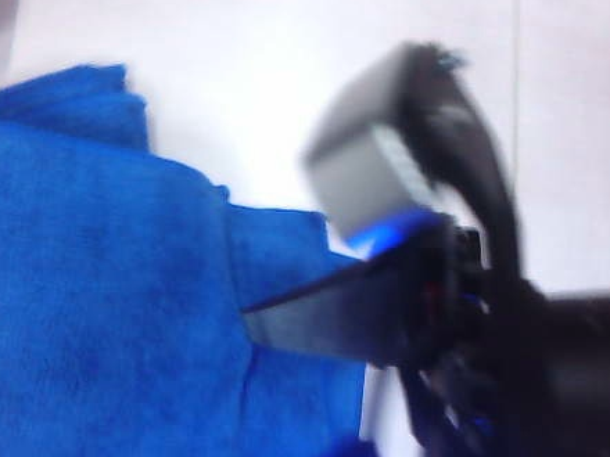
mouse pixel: not in frame
